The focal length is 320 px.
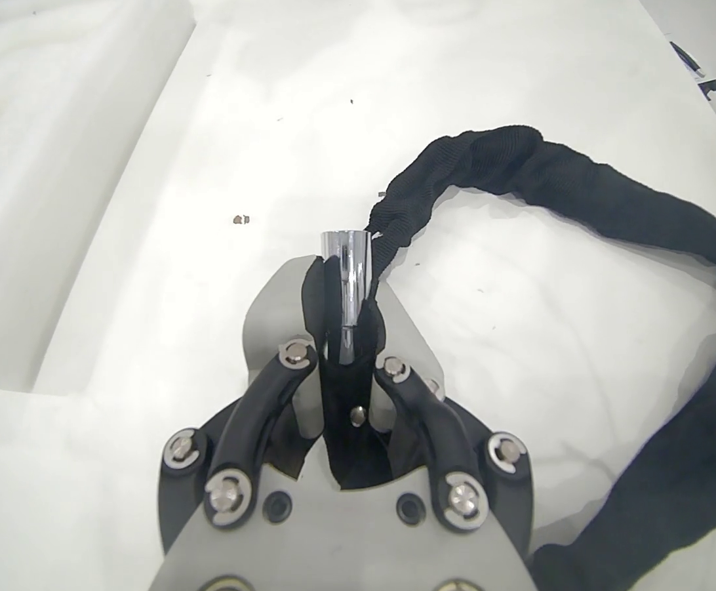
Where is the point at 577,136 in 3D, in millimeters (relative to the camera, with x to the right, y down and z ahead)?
(126, -91, 175)

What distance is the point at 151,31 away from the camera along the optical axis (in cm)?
20.0

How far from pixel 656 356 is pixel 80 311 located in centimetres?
27.6

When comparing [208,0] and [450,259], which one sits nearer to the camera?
[450,259]

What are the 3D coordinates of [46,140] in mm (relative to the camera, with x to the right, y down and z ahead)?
(-162, -81, 144)

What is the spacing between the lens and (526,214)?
158mm

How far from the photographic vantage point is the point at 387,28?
0.722ft

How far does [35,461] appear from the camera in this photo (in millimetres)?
129

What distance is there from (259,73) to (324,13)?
81 millimetres

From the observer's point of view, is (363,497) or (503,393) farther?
(503,393)

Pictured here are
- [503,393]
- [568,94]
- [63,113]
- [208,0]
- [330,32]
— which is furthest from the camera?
[208,0]

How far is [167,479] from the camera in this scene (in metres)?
0.065

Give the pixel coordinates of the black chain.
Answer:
(601, 197)

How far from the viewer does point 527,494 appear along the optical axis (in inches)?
2.63

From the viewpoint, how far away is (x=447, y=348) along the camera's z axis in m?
0.138

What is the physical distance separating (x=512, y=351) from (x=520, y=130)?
10.3cm

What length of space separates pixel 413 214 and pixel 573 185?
0.076m

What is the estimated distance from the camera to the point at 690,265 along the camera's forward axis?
14.4 cm
